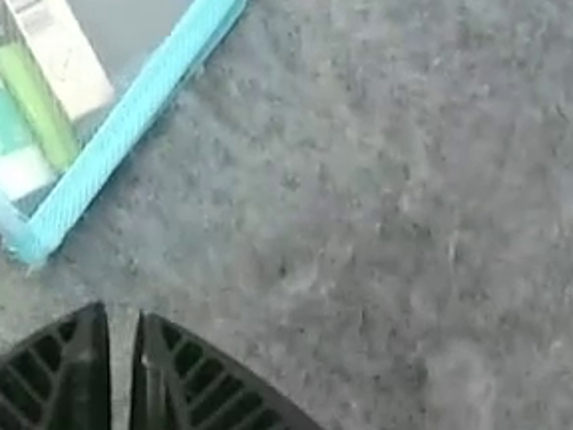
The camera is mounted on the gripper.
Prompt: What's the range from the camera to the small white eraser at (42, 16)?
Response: Relative to the camera, the small white eraser at (42, 16) sits at a depth of 27 centimeters.

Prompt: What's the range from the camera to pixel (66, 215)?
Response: Relative to the camera, pixel (66, 215) sits at a depth of 25 centimeters.

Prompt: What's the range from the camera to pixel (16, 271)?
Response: Relative to the camera, pixel (16, 271) sits at a depth of 26 centimeters.

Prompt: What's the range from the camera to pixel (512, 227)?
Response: Relative to the camera, pixel (512, 227) sits at a depth of 31 centimeters.

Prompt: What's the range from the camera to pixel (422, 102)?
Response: Relative to the camera, pixel (422, 102) sits at a depth of 31 centimeters.

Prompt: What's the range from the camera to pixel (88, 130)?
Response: Relative to the camera, pixel (88, 130) sits at a depth of 27 centimeters.

